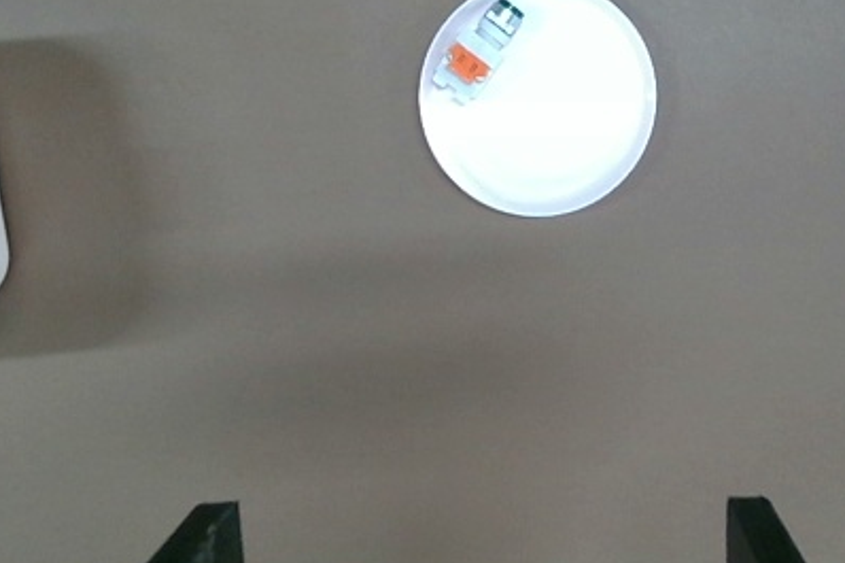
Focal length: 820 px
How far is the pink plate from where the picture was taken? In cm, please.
65.6 cm
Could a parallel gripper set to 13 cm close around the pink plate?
no
